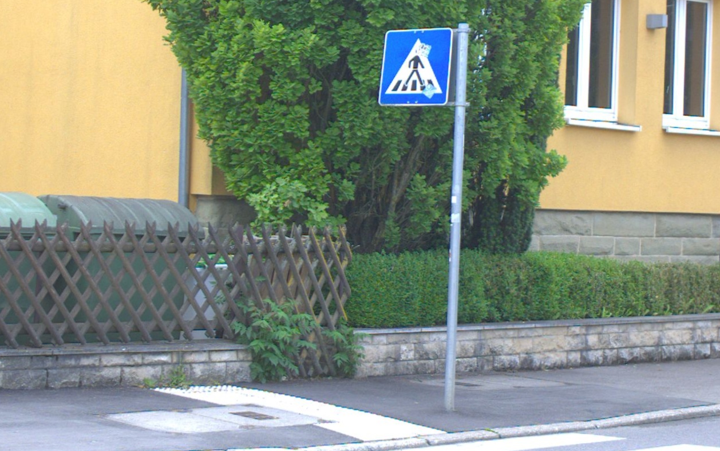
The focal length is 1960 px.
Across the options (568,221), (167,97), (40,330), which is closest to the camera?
(40,330)

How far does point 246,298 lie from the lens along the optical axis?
15.8 metres

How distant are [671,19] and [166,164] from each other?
6.33m

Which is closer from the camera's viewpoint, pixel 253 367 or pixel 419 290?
pixel 253 367

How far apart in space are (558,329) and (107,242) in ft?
18.4

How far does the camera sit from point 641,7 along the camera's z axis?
22.1 m

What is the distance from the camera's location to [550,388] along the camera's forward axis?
17427mm

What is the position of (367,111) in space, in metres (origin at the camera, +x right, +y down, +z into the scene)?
(0.06, -0.96, 16.67)

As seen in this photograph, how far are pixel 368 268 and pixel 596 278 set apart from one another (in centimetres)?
360

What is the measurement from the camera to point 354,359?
16.6 m

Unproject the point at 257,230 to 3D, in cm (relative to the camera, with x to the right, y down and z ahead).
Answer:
(-97, 4, 1841)

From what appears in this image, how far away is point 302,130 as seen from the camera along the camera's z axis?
16.9 meters

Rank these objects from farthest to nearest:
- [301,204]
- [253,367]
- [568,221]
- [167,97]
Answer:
[568,221], [167,97], [301,204], [253,367]

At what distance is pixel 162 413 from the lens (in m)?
13.9

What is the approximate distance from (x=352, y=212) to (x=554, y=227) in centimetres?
383

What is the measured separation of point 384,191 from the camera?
17.8 metres

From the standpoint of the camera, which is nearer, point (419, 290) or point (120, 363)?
point (120, 363)

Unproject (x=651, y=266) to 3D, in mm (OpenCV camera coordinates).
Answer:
(3104, 438, 21010)

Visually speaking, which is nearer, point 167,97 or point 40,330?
point 40,330

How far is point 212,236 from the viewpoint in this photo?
15.5 m

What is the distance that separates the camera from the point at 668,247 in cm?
2220

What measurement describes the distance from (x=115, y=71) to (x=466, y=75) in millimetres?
5704

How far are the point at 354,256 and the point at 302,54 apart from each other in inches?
69.7
